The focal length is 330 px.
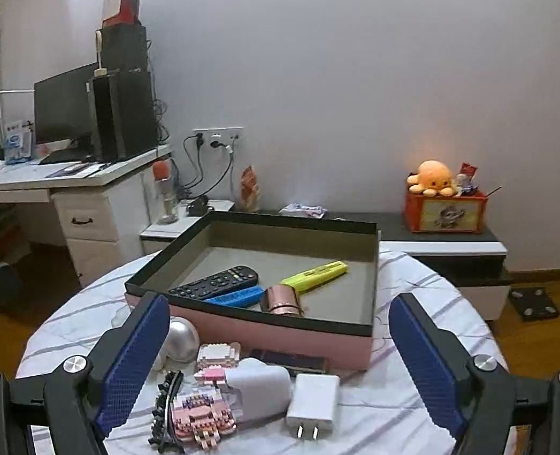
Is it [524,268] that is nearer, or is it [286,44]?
[286,44]

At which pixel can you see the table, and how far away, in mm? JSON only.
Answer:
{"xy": [417, 454], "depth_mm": 197}

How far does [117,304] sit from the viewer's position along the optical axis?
1.302 feet

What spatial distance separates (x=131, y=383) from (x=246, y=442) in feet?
0.648

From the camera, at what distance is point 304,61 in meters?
1.242

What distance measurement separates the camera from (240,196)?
1.529 metres

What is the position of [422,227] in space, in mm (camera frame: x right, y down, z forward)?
(565, 4, 1229)

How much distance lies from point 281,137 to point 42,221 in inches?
70.84

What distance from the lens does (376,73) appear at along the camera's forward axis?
3.977ft

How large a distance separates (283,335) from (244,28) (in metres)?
1.324

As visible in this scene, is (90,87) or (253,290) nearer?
(253,290)

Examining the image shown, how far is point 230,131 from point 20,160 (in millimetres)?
1452

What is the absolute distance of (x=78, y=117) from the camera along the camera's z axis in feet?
4.331

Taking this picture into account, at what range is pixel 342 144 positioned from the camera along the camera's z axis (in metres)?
1.362

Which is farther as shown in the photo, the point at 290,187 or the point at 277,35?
the point at 290,187

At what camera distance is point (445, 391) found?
0.069 m

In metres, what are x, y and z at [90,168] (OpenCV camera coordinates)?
(-0.736, -0.222, 1.118)

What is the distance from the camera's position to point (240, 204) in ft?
5.029
